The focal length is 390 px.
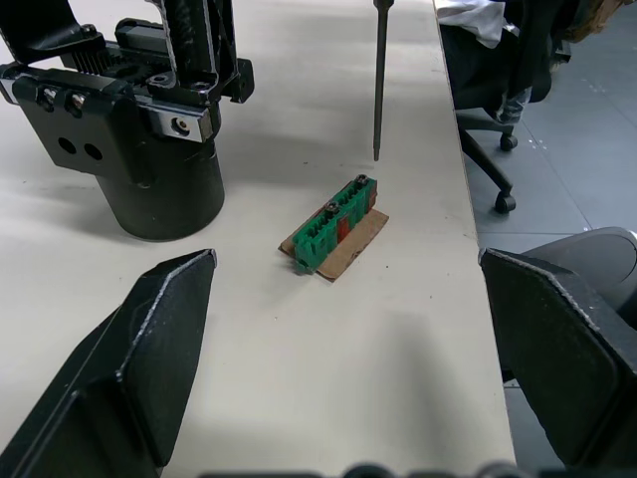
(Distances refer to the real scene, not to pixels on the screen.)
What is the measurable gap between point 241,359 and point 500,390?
0.266 ft

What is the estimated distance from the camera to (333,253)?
153 mm

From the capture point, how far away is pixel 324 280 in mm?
148

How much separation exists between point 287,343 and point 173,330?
0.062m

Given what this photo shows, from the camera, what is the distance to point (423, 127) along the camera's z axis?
0.217m

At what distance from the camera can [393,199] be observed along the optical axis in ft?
0.586

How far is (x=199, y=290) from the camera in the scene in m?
0.090

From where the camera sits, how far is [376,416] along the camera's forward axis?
0.374 feet

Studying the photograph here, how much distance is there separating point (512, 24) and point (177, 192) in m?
0.920

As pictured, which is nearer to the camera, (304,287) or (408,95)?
(304,287)

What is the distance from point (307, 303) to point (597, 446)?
0.093m

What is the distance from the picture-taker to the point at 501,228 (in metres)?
0.982

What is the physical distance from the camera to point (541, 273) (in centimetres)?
7.5

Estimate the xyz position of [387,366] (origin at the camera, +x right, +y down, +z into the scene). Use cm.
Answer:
(2.2, 4.2, 12.4)

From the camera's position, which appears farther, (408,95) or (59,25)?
(408,95)

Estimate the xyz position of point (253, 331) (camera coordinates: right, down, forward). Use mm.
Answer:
(-22, 33, 133)

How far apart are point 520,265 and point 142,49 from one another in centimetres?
13.9

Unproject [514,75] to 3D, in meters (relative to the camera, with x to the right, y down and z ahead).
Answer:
(0.420, -0.341, 0.834)

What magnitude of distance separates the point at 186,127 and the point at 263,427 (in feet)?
0.299

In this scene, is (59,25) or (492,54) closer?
(59,25)

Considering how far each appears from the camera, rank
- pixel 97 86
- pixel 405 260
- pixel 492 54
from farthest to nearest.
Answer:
1. pixel 492 54
2. pixel 405 260
3. pixel 97 86

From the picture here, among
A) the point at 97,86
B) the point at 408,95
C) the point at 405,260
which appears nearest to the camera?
the point at 97,86

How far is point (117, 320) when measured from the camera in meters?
0.066
